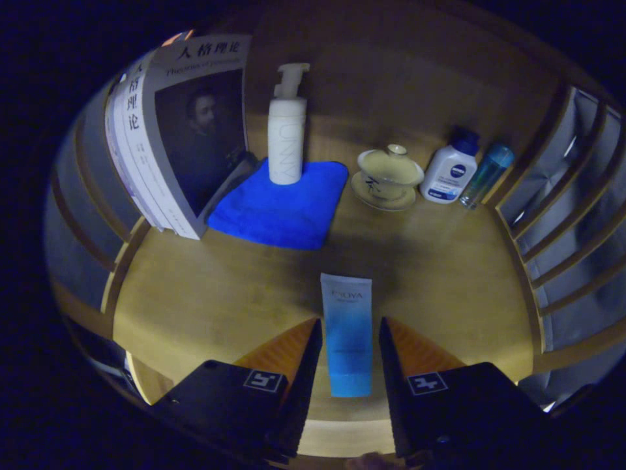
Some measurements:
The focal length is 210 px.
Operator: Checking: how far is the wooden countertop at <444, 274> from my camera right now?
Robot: About 0.186 m.
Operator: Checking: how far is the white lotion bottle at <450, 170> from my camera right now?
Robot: About 0.208 m.
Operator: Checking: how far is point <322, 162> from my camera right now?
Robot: About 0.283 m.
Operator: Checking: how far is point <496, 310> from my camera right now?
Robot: About 0.148 m.
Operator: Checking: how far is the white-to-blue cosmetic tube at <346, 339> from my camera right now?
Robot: About 0.146 m.
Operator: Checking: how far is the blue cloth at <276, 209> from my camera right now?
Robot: About 0.220 m.
